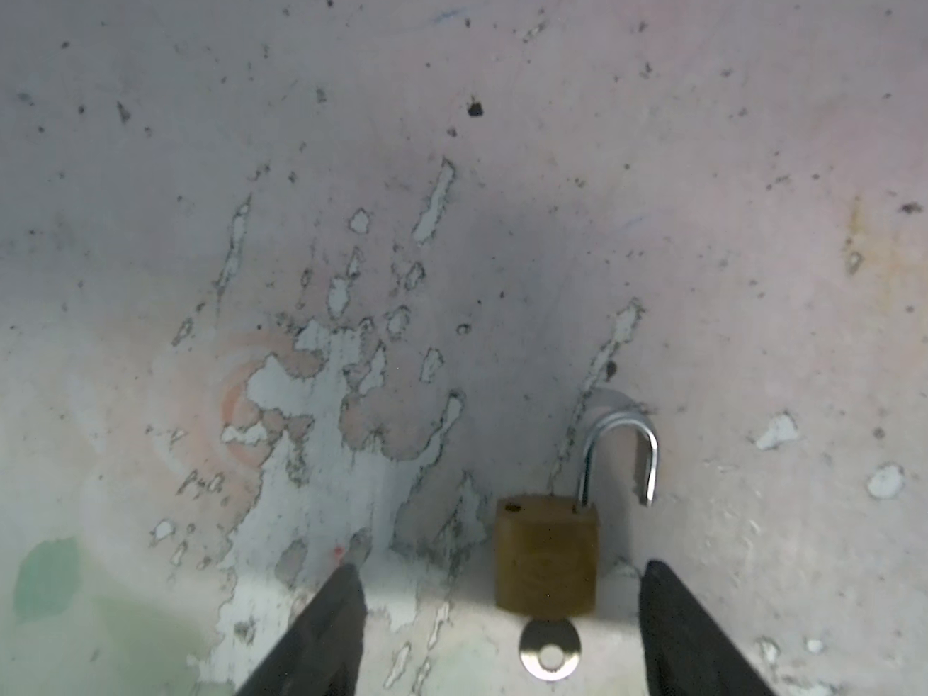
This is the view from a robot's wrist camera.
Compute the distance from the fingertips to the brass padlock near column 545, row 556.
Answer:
That's about 1.2 cm.
